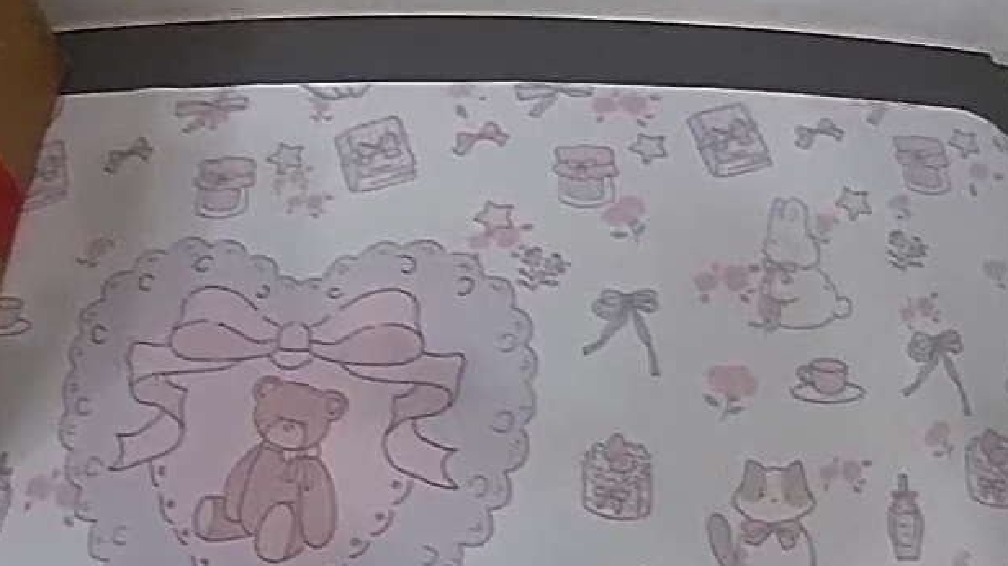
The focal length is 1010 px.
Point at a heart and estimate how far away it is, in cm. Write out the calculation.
Location: (292, 458)
Endpoints: (73, 483), (512, 490)
Apparent size = √((512 − 73)² + (490 − 483)²) = 439 px
Actual size ≈ 19.9 cm
Depth = focal length × actual size ÷ apparent size = 1010 × 19.9 ÷ 439 = 45.8 cm
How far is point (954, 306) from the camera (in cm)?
43.5
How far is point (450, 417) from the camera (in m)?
0.44
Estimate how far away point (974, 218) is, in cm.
45.2
